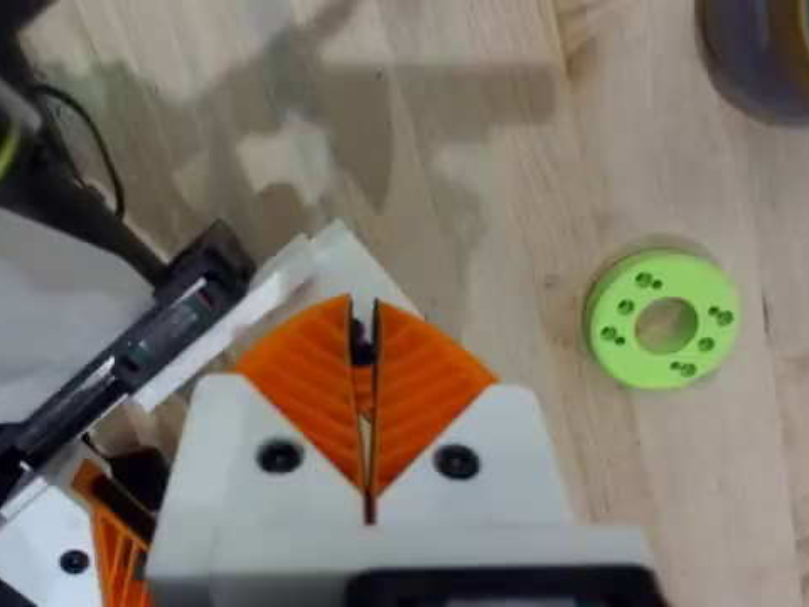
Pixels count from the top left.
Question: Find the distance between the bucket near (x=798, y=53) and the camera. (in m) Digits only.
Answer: 0.257

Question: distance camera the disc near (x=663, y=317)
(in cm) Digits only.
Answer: 39.0

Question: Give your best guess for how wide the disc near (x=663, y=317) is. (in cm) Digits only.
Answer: 9.2

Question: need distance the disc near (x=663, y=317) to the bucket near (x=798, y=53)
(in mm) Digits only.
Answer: 177

